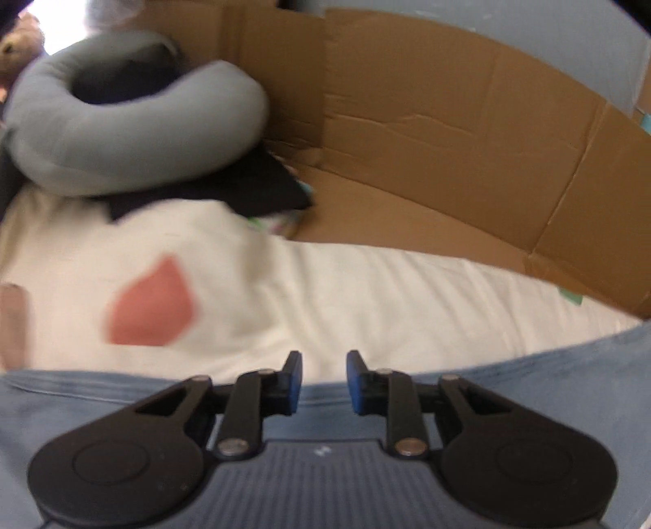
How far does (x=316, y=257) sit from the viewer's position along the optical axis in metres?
0.244

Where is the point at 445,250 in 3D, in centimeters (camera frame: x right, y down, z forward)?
(14.1, -3.9, 31.6)

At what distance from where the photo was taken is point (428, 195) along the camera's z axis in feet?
1.001

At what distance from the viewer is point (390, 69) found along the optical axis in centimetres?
22.8

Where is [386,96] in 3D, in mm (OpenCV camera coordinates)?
(67, -188, 253)

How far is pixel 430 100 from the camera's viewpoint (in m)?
0.232

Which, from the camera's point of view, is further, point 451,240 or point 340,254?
point 451,240

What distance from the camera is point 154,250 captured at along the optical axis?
18.2 cm

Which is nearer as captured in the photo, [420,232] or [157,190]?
[157,190]

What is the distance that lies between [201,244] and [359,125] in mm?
215

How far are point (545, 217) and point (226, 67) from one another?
1.191ft

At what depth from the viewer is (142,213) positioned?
0.192 m

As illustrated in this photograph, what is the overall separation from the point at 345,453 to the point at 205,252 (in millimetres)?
168

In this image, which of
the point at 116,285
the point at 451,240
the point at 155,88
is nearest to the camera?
the point at 116,285

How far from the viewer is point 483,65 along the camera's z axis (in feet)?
0.599

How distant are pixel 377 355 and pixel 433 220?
0.190m

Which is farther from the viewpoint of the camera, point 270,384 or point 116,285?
point 116,285

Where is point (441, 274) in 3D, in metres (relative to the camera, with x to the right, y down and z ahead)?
(0.101, -0.009, 0.237)

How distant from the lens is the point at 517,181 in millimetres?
241

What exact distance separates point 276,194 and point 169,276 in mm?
132

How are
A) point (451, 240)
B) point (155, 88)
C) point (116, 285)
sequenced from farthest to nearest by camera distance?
point (451, 240)
point (155, 88)
point (116, 285)

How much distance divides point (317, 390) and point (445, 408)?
0.357 ft

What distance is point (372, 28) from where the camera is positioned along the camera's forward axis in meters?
0.200
